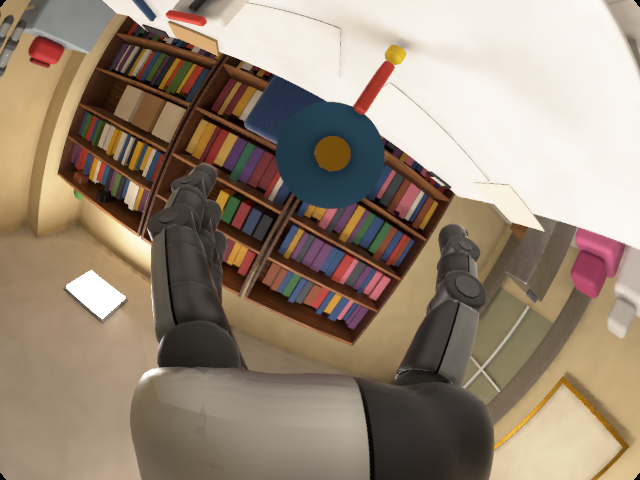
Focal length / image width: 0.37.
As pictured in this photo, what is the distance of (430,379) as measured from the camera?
55mm

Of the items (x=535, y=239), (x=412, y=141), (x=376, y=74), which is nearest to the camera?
(x=376, y=74)

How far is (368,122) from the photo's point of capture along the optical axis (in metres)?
0.356

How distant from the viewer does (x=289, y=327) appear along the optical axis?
116.55 inches

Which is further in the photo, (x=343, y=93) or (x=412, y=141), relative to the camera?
(x=412, y=141)

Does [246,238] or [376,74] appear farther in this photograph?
[246,238]

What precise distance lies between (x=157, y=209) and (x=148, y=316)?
1223 mm

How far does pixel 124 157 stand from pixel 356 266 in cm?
263.0

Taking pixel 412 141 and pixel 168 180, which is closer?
pixel 412 141

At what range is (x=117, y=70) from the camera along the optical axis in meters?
1.452

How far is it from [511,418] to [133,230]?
171.15 inches

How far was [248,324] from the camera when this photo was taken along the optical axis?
2.903 metres

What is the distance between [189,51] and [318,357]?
3970 mm

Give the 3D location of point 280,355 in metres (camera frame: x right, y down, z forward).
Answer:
(-0.525, 1.534, 2.884)

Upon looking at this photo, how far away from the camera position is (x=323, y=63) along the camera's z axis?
55.6 cm

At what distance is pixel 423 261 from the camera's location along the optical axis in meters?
2.870

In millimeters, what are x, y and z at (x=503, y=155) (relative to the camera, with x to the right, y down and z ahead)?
(467, -215, 453)

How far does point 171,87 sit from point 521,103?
2533 mm

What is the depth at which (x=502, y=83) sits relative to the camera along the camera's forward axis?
257 mm

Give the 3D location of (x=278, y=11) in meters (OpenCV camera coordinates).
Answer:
(-0.096, -0.529, 0.365)

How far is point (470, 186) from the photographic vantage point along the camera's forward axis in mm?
804

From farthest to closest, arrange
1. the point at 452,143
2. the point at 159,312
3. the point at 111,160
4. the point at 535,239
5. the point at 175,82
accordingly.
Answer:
the point at 111,160 → the point at 175,82 → the point at 535,239 → the point at 452,143 → the point at 159,312

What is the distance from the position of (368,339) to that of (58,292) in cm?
394.9
